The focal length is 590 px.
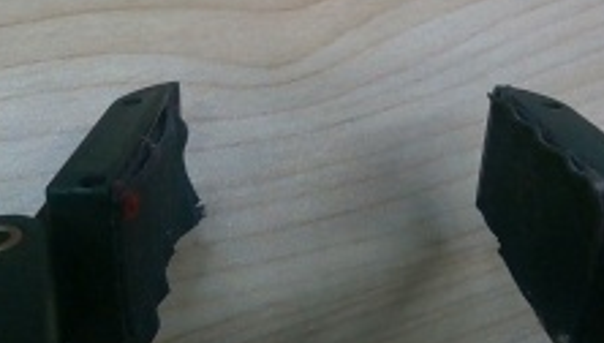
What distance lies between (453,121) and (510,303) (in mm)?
40

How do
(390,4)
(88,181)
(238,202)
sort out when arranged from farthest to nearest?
1. (390,4)
2. (238,202)
3. (88,181)

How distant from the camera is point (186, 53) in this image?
0.131 metres

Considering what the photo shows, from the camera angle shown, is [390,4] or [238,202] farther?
[390,4]

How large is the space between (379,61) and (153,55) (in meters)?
0.052

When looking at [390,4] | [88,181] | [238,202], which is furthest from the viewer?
[390,4]

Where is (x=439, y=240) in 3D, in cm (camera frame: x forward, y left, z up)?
(12.4, -2.8, -1.4)

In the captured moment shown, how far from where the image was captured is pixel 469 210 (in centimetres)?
12.7

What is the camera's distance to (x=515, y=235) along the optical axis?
0.092 m

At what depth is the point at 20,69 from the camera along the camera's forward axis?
125 mm

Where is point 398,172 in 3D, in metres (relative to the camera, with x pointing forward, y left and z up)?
(0.128, -0.020, 0.000)

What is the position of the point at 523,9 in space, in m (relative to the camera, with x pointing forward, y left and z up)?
(0.145, -0.055, 0.040)

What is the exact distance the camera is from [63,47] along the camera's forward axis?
0.128m

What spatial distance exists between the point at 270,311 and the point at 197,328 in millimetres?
14

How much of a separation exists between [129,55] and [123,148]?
0.060 meters

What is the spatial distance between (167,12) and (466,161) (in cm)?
7.6

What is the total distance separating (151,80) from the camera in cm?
12.9

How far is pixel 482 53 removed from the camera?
0.140 m

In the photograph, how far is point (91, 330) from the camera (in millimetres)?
73

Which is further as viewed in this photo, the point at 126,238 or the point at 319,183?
the point at 319,183

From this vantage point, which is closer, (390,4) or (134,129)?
(134,129)

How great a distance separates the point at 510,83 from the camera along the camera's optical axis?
5.47 inches
